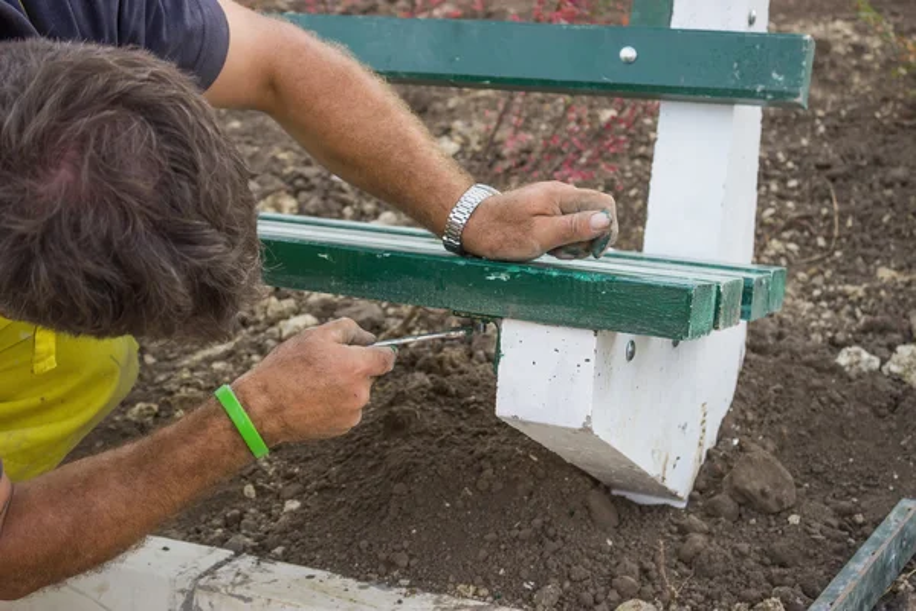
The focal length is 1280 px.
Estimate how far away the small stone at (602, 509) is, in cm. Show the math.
Opposite edges: (589, 491), (613, 528)
True size ≈ 8.5 cm
Size in pixels = sqrt((613 - 589)^2 + (528 - 491)^2) = 44 px
Distance from the camera = focal length * true size / size in pixels = 1280 * 8.5 / 44 = 247.3 cm
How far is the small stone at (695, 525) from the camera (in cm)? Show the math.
Opposite edges: (677, 526), (708, 526)
True size ≈ 5.9 cm
Size in pixels = 708 - 677 = 31 px
Distance from the camera = focal length * true size / size in pixels = 1280 * 5.9 / 31 = 243.6 cm
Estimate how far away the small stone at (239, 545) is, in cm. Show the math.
Opposite edges: (224, 543), (252, 543)
True size ≈ 5.5 cm
Size in pixels = 252 - 224 = 28 px
Distance from the camera = focal length * true size / size in pixels = 1280 * 5.5 / 28 = 251.4 cm
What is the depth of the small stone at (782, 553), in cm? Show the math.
Opposite edges: (766, 553), (802, 553)
True size ≈ 6.5 cm
Size in pixels = 802 - 766 = 36 px
Distance from the camera = focal length * true size / size in pixels = 1280 * 6.5 / 36 = 231.1 cm
